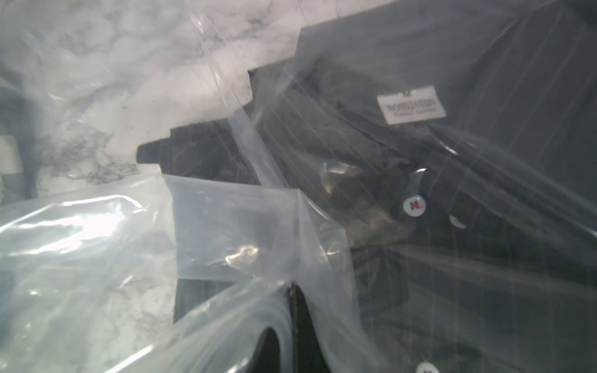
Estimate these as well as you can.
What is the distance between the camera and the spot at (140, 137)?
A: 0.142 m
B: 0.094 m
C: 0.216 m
C
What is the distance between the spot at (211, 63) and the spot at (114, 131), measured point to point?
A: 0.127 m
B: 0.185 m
A
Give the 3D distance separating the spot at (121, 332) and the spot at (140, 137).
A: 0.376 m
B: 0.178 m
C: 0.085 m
B
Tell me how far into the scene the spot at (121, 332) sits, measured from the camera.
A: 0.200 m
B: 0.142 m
A
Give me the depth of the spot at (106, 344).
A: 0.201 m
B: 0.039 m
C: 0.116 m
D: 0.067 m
A
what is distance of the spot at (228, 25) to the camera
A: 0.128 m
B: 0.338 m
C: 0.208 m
C
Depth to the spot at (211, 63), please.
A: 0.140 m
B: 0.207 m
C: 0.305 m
B
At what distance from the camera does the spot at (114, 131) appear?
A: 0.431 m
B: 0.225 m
B
